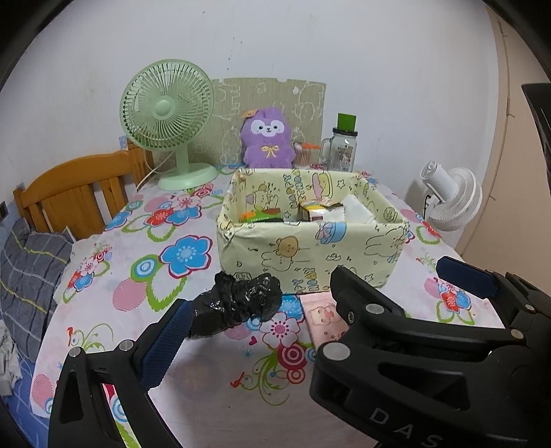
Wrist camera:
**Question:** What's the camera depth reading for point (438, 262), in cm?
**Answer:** 13.7

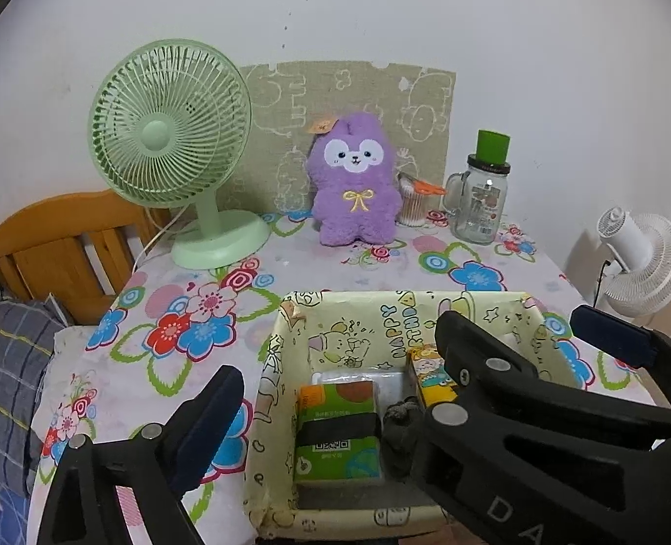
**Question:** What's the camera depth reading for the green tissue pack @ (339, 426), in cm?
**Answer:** 17.4

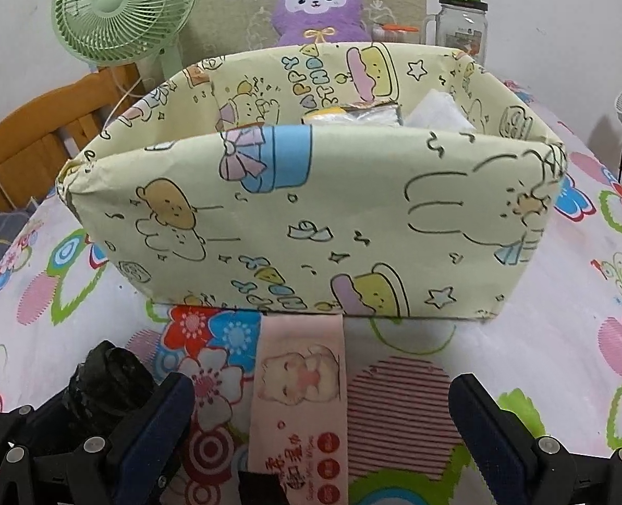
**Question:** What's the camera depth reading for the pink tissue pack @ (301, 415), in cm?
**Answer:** 11.7

